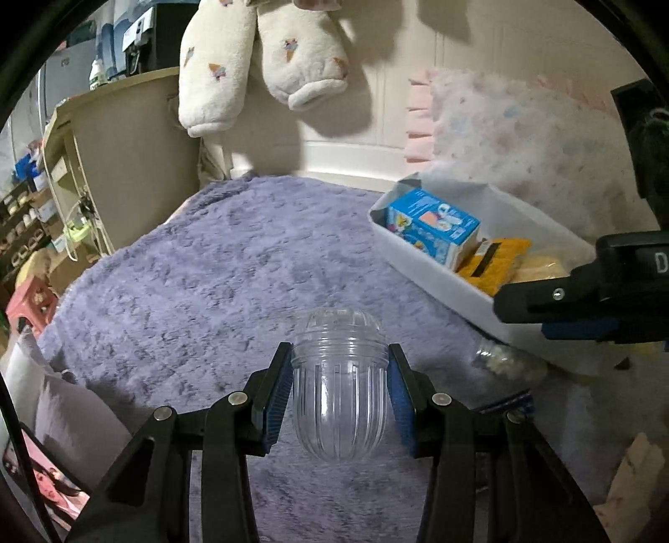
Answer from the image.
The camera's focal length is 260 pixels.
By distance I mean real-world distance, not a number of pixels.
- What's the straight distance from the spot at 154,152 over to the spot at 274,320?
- Straight line: 0.556 m.
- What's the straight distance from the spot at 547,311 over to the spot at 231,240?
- Straight line: 0.410 m.
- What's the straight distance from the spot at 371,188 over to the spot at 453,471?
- Straight line: 0.527 m.
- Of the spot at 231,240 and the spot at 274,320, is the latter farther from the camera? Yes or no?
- No
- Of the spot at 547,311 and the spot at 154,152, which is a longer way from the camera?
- The spot at 154,152 is further away.
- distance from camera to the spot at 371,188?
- About 0.510 m.
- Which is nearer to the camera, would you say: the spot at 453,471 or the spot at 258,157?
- The nearer one is the spot at 453,471.
